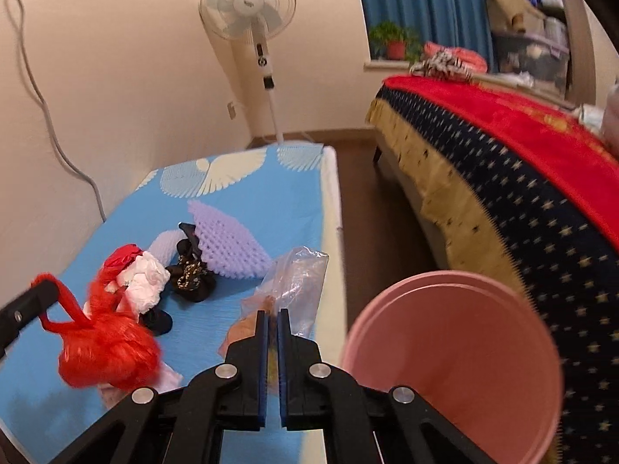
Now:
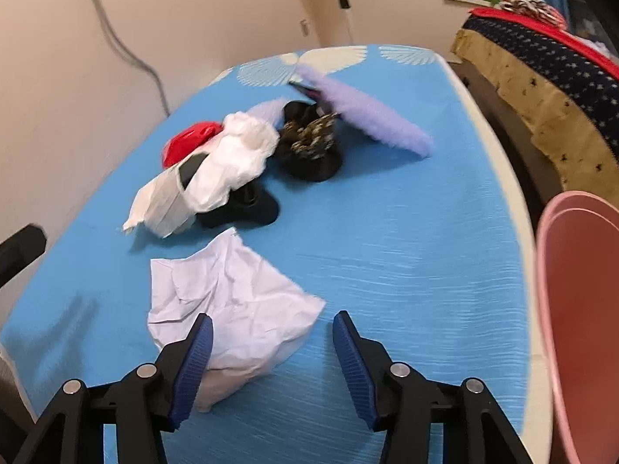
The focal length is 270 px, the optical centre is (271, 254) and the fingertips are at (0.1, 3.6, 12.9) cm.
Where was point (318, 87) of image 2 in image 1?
[196, 233]
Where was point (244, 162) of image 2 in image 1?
[147, 295]
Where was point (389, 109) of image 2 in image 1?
[245, 244]
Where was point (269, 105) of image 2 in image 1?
[169, 237]
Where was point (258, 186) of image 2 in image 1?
[157, 309]
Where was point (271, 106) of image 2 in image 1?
[170, 239]
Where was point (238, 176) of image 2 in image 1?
[144, 305]
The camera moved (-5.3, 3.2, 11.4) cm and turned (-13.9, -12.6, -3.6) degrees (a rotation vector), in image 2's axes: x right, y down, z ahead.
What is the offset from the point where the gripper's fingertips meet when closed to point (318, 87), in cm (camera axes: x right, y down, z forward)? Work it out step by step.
Match in image 1: (196, 233)
Lens distortion: too large to triangulate
Depth ≈ 18.5 cm
Right of the camera ≈ 3.8 cm
Down from the camera ≈ -13.5 cm
Offset = (right, down, depth) - fingertips = (3.8, -13.5, 18.5) - (0.1, 3.6, 12.9) = (3.7, -17.1, 5.6) cm
Would the fingertips close on that exact spot? no
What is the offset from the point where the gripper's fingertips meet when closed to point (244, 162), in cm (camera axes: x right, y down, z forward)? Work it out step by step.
Match in image 1: (147, 295)
Lens distortion: too large to triangulate
Depth ≈ 17.2 cm
Right of the camera ≈ -1.8 cm
Down from the camera ≈ -6.2 cm
Offset = (right, down, depth) - fingertips = (-1.8, -6.2, 17.2) - (0.1, 3.6, 12.9) = (-1.9, -9.8, 4.3) cm
Would the fingertips close on that exact spot? no
